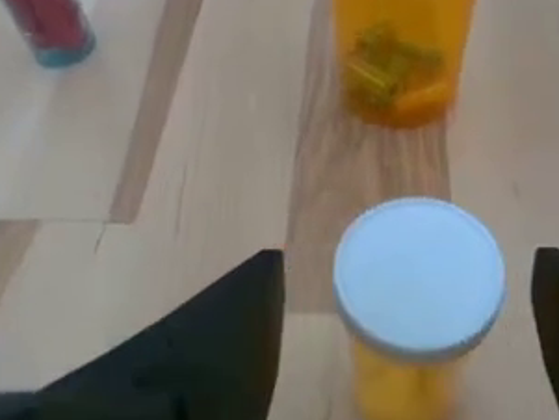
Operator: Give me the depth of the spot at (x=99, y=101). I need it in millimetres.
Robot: 208
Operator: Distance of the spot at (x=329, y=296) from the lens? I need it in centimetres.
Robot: 15.9
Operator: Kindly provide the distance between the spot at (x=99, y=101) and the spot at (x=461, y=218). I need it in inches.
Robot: 5.9
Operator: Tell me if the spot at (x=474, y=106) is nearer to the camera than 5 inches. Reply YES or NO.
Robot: NO
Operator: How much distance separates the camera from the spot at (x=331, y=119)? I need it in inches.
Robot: 7.6
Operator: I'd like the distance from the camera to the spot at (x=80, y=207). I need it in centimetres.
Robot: 18.4
